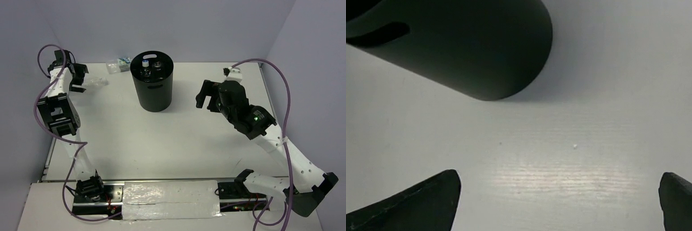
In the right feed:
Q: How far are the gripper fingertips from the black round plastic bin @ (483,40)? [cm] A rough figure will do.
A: 26
